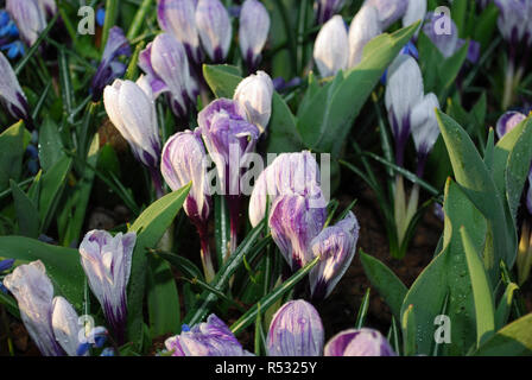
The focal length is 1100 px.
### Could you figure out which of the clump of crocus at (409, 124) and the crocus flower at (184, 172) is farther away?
the clump of crocus

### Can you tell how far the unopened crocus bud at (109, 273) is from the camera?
522 mm

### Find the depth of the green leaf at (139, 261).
562 mm

